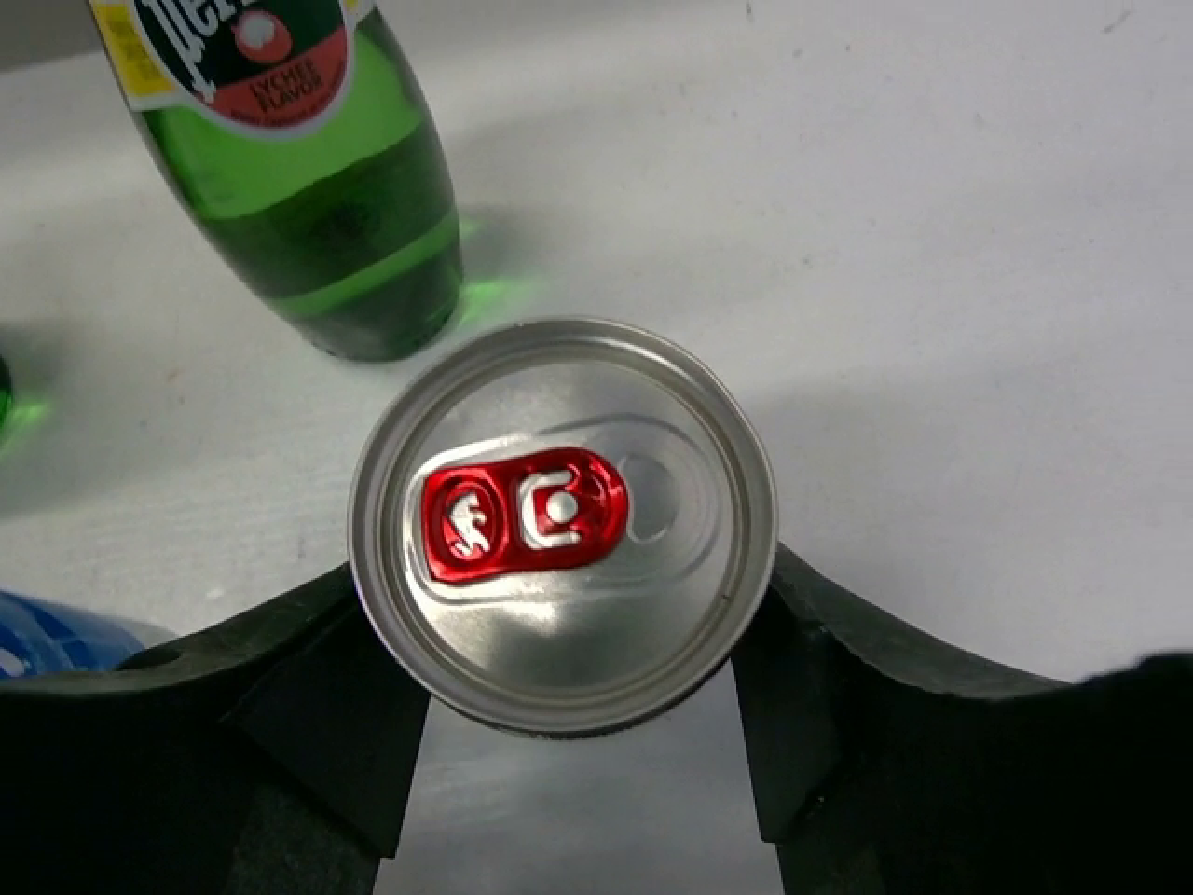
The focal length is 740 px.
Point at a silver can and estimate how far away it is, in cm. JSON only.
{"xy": [565, 517], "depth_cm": 8.7}
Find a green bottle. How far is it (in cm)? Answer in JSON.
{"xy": [280, 110], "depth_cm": 14.8}
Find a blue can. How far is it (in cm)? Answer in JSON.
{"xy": [47, 638], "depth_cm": 9.9}
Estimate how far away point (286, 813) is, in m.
0.077
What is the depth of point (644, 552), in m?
0.087
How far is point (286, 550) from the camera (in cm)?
22.1
